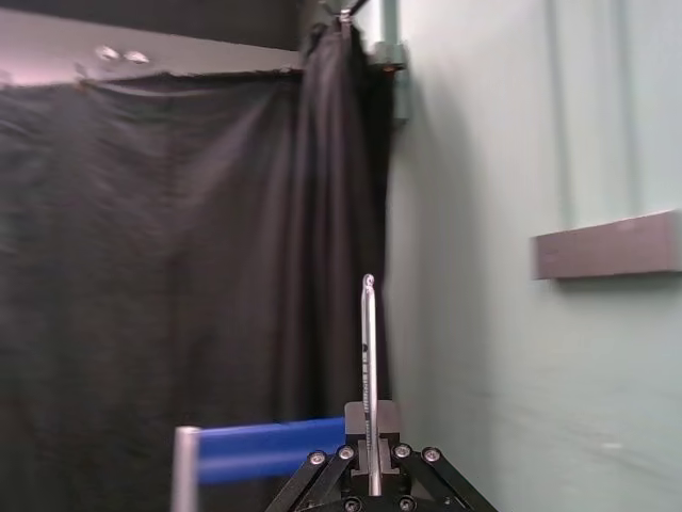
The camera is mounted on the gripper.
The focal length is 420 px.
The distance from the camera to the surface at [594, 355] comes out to 29 inches.
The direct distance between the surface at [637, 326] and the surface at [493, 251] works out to 15 inches.
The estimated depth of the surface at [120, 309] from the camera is 50 inches.
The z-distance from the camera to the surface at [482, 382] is 41 inches.
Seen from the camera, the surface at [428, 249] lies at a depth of 51 inches.
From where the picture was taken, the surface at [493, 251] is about 40 inches away.
